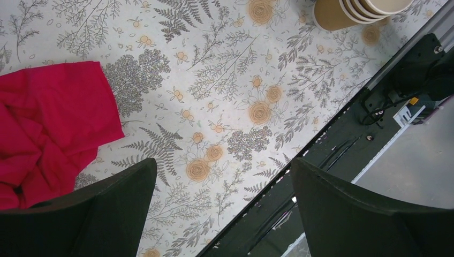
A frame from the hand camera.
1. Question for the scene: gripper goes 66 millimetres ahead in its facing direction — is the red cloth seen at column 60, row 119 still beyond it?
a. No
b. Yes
b.
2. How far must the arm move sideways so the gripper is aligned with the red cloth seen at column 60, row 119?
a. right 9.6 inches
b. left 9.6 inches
b.
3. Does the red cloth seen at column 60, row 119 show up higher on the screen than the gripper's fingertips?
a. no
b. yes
b.
